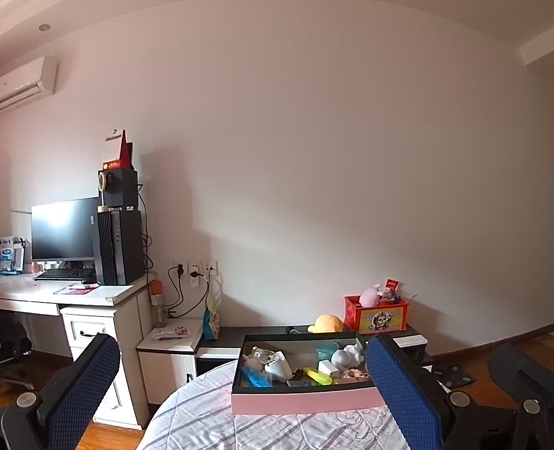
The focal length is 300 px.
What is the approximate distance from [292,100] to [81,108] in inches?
53.30

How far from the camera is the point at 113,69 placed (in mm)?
1553

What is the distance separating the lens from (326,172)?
5.365 feet

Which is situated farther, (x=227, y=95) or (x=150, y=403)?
(x=227, y=95)

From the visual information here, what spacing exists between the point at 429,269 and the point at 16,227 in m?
2.817

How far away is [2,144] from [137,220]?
4.932ft

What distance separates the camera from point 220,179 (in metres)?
1.598

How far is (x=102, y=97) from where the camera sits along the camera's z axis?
5.088 ft

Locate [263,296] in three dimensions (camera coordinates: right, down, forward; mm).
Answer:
(-69, 396, 1614)

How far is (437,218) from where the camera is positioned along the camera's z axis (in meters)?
1.679

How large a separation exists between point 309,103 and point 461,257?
1.356 meters

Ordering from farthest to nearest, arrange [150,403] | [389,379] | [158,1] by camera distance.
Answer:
[158,1]
[150,403]
[389,379]

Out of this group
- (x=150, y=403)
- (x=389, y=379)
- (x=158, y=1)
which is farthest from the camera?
(x=158, y=1)

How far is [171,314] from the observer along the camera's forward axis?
5.092ft

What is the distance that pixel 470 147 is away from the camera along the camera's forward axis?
67.07 inches

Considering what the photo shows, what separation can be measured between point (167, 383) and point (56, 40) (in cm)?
255.4

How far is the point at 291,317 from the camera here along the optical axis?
162.3 cm

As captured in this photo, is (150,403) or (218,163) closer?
(150,403)

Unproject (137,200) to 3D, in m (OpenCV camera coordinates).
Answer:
(-0.732, -0.142, 1.449)

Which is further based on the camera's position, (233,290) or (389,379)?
(233,290)

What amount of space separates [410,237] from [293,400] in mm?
1474

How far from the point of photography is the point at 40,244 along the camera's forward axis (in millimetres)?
1373

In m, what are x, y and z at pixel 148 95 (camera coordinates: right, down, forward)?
(-0.753, -0.806, 1.571)
